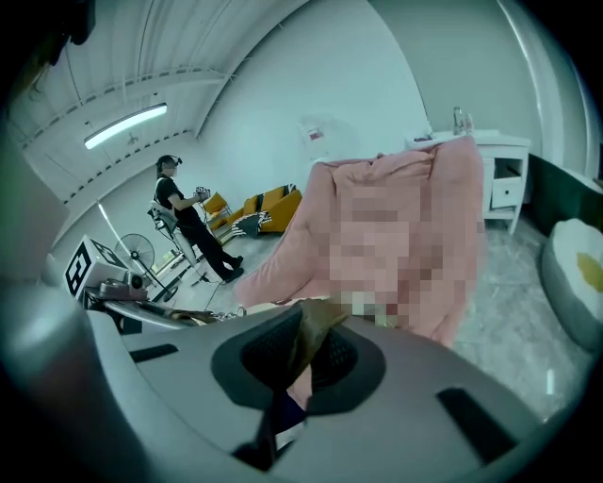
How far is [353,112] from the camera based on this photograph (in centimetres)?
111.2

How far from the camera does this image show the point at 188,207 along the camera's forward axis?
4.422ft

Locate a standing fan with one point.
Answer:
(137, 256)

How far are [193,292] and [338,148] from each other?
2965mm

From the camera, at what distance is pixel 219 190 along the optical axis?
3247mm

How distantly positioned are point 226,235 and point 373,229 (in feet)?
10.996

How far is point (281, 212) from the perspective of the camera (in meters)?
1.955

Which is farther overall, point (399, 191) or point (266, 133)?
point (266, 133)

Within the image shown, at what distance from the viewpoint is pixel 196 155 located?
2663 millimetres

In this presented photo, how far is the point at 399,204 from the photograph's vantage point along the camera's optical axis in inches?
14.65

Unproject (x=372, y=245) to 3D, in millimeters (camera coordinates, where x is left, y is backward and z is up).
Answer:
(-249, -473, -26)

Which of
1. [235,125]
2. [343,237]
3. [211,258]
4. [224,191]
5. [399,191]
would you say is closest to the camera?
[399,191]

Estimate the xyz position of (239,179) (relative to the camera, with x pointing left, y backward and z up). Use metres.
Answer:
(1.315, -2.720, 1.233)

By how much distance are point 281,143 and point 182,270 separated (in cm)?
313.1

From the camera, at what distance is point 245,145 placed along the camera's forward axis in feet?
6.875

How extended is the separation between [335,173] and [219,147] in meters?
3.132

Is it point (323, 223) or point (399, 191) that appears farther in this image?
point (323, 223)

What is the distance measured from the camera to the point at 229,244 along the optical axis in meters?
2.877
